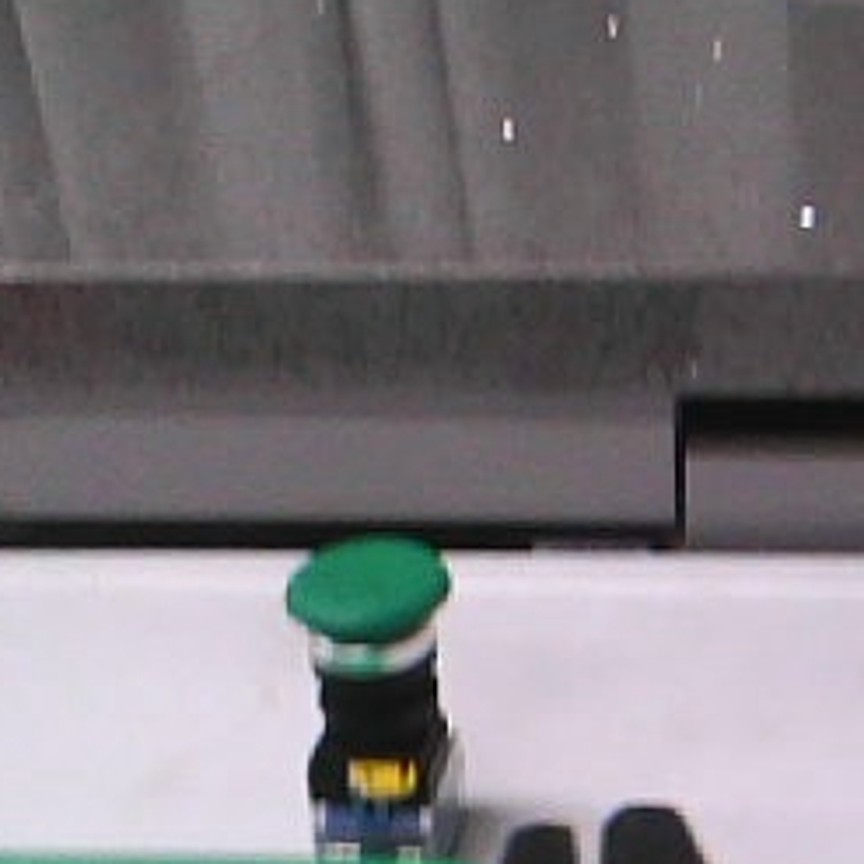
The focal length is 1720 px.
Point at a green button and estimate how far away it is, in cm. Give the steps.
Pixel: (369, 589)
Edge pixels: (288, 589), (449, 589)
Span in the image = 449 - 288 = 161 px
Actual span: about 3.6 cm
Depth = focal length * actual span / span in the image = 1720 * 3.6 / 161 = 38.5 cm
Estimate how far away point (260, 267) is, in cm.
52.9
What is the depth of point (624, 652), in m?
0.510
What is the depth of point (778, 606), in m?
0.528
